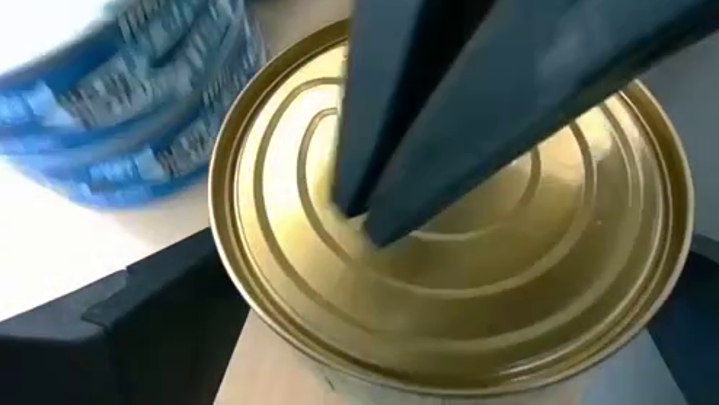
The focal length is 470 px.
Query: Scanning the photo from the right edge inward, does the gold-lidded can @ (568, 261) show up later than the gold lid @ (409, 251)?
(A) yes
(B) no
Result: (B)
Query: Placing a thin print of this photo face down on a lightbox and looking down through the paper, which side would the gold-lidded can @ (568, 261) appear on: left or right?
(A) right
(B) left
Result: (B)
